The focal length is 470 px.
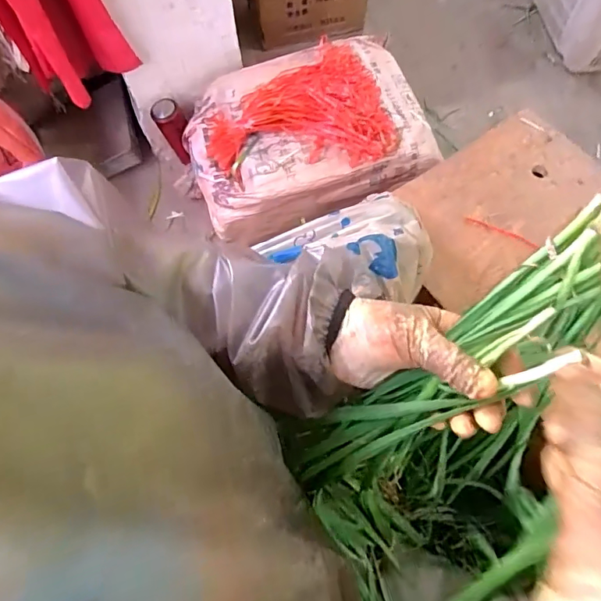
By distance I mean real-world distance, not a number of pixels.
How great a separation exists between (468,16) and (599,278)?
1.436 m

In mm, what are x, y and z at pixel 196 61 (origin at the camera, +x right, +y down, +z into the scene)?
(-223, -517, 935)

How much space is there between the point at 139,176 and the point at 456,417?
106.5 cm

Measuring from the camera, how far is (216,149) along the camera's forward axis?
92.9 centimetres

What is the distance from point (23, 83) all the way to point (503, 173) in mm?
962

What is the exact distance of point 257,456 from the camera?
0.323m

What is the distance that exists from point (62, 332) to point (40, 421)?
4.6cm

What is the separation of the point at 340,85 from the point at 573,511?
857mm

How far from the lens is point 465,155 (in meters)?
0.751

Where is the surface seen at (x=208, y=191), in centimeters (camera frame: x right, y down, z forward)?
(-18.6, -22.7, 92.2)

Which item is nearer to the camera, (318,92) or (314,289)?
(314,289)

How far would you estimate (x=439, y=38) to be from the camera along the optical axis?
4.282ft

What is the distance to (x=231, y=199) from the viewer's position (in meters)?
0.901

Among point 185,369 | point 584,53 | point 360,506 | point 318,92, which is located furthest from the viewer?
point 584,53

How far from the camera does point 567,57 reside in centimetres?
119.2

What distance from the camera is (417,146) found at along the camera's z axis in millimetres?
906

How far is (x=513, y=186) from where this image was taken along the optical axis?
0.729 metres

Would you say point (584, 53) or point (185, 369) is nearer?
point (185, 369)

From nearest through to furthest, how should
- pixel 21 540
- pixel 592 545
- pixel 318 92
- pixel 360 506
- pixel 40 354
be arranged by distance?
1. pixel 21 540
2. pixel 40 354
3. pixel 592 545
4. pixel 360 506
5. pixel 318 92

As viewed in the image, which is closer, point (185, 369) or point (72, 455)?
point (72, 455)

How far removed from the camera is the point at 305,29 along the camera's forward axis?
1.251m

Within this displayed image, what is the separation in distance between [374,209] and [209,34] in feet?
2.113

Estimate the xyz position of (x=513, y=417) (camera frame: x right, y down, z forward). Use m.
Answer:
(0.263, 0.137, 0.607)
